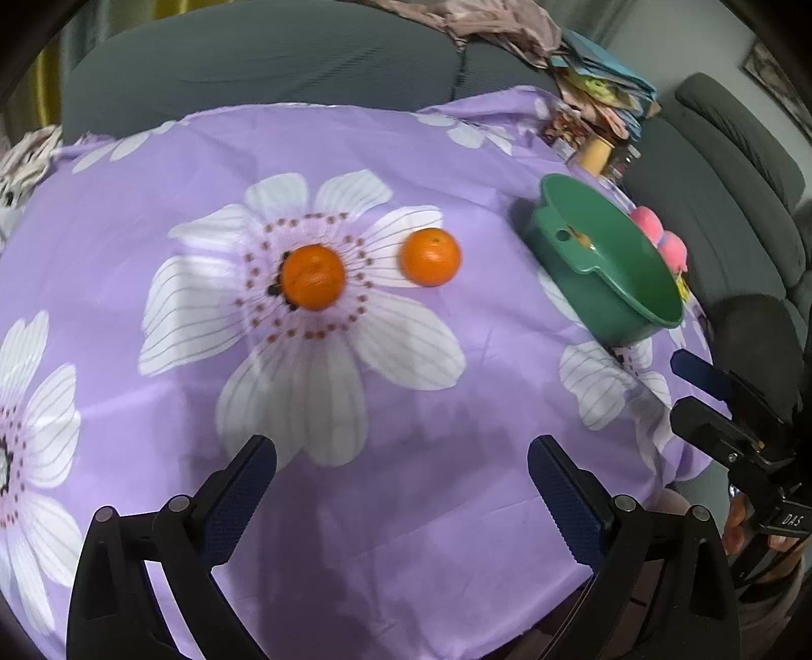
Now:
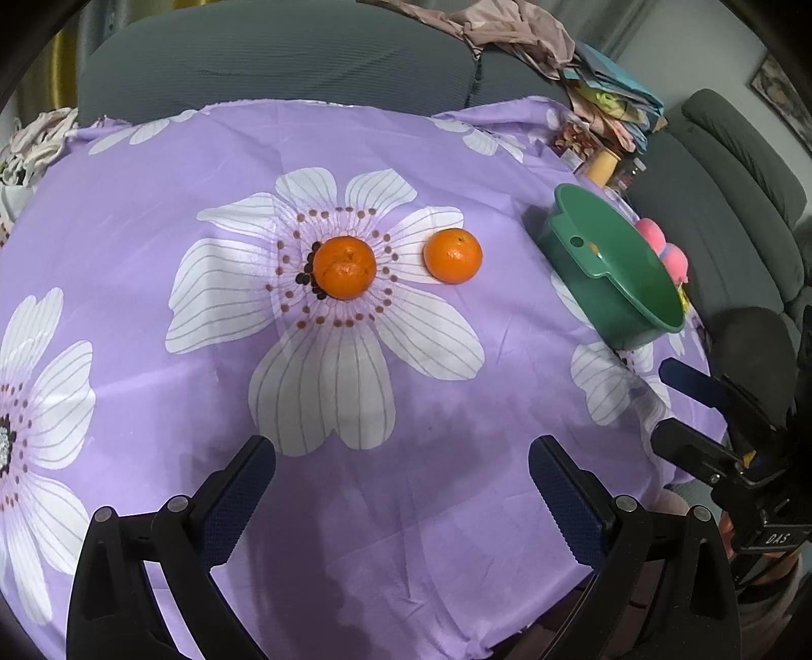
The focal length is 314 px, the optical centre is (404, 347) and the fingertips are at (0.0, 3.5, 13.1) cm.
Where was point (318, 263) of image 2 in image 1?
[287, 274]
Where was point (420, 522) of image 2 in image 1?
[393, 539]
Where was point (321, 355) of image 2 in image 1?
[291, 369]
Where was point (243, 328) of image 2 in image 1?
[212, 346]
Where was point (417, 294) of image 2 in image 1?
[393, 300]
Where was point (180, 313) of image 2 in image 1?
[151, 334]
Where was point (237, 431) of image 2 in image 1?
[206, 451]
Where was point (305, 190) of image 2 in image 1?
[275, 198]
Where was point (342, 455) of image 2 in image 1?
[313, 473]
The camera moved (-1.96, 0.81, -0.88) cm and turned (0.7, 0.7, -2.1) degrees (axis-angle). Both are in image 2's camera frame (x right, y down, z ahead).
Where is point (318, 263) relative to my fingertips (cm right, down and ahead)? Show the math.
In image 1: (287, 274)
Lens distortion: too large to triangulate
Depth by eye ≈ 19.4 cm
Right of the camera ≈ -5.6 cm
Down from the camera ≈ -5.5 cm
From the fingertips = (right, down, depth) - fingertips = (-5.6, -5.5, 19.4) - (0.0, 3.5, 13.1) = (-5.6, -9.0, 6.3) cm
Between the fingers? no
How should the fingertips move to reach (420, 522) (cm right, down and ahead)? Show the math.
In image 1: (393, 539)
Lens distortion: too large to triangulate
Depth by eye ≈ 15.2 cm
Right of the camera ≈ 0.9 cm
Down from the camera ≈ 9.5 cm
From the fingertips = (right, down, depth) - fingertips = (0.9, 9.5, 15.2) - (0.0, 3.5, 13.1) = (0.9, 6.0, 2.1) cm
Between the fingers? no
